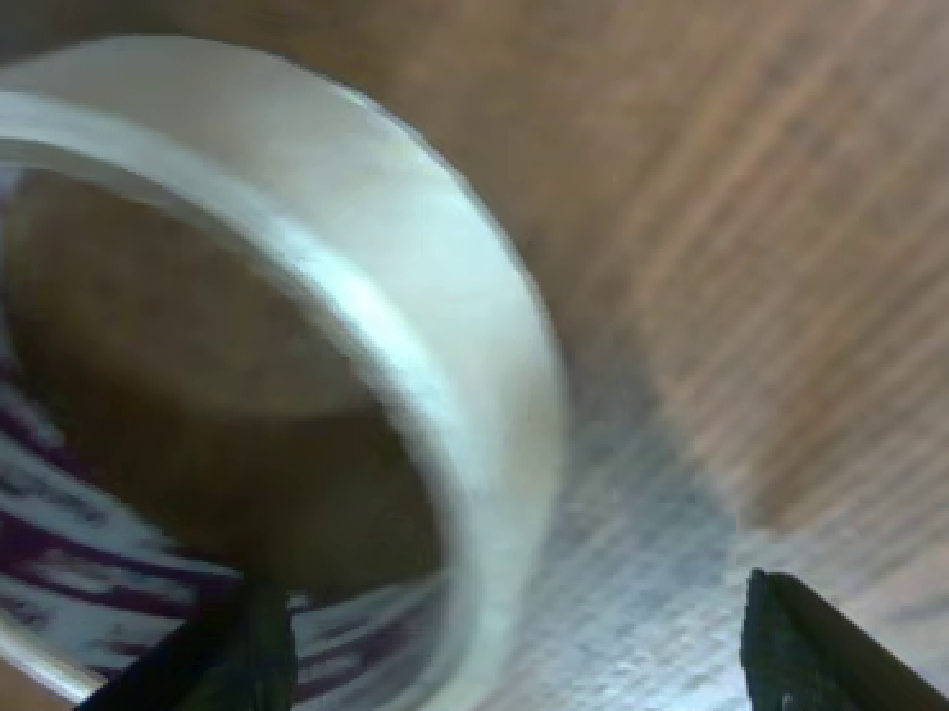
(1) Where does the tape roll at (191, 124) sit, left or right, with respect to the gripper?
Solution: Left!
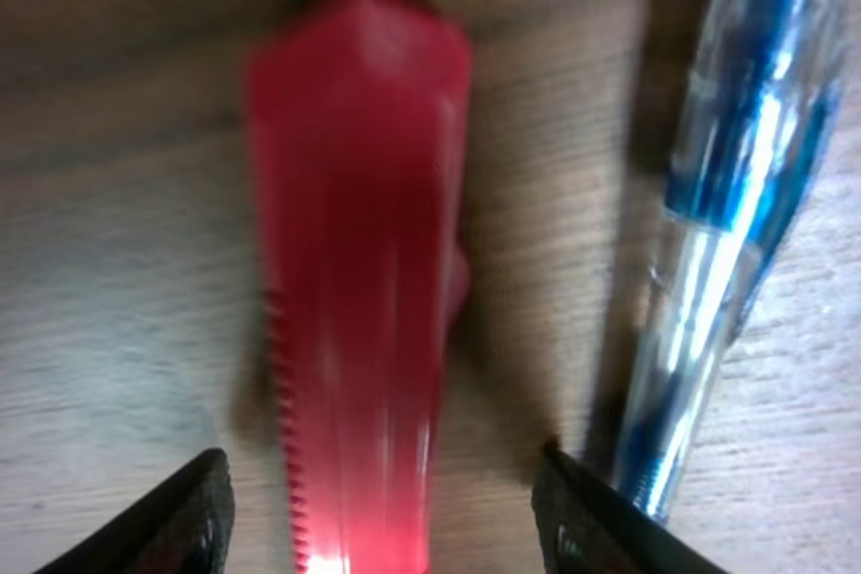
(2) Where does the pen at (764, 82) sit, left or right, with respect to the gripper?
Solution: Right!
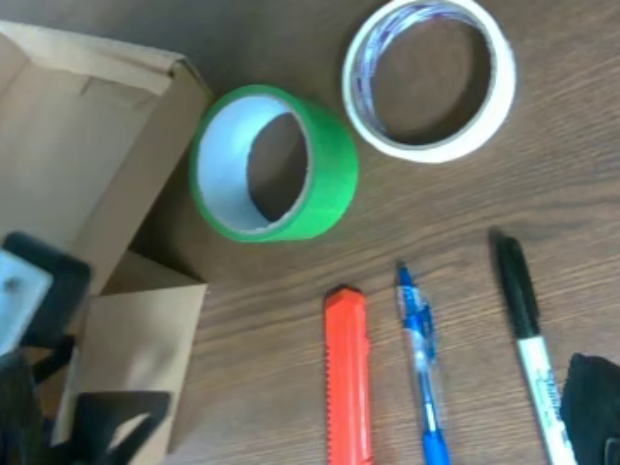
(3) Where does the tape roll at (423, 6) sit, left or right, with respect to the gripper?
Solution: Right!
